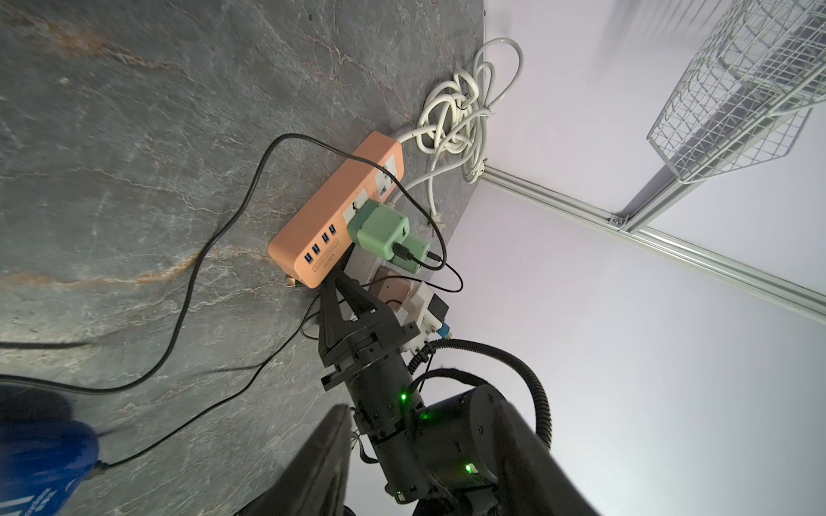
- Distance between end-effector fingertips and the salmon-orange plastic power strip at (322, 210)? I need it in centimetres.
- Measured from the fingertips, the salmon-orange plastic power strip at (322, 210) is 20.0 centimetres away.
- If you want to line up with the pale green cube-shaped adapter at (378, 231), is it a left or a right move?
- Compared with the jaws, the pale green cube-shaped adapter at (378, 231) is off to the left.
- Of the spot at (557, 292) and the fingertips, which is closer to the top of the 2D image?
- The spot at (557, 292) is nearer the top of the 2D image than the fingertips.
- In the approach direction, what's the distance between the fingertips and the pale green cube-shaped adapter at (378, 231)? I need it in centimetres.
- Measured along the approach axis, the fingertips are short of the pale green cube-shaped adapter at (378, 231) by 18.7 centimetres.
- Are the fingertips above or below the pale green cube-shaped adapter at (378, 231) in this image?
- In the image, the fingertips are below the pale green cube-shaped adapter at (378, 231).
